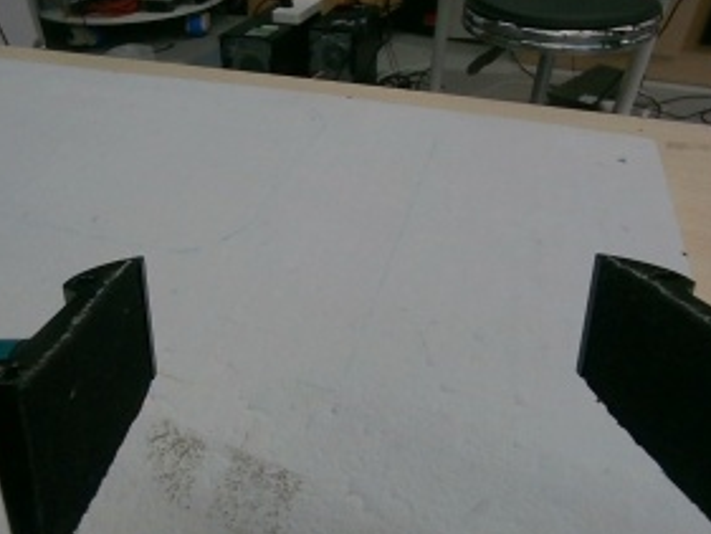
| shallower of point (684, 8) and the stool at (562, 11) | the stool at (562, 11) |
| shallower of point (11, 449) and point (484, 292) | point (11, 449) |
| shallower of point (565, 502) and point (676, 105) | point (565, 502) |
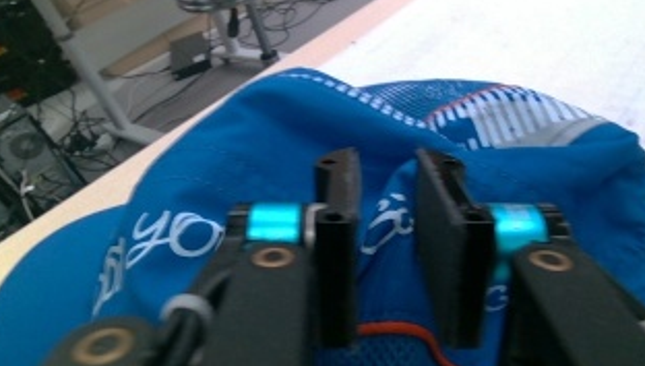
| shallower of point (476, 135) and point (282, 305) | point (282, 305) |
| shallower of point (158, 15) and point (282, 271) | point (282, 271) |
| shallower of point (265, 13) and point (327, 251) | point (327, 251) |
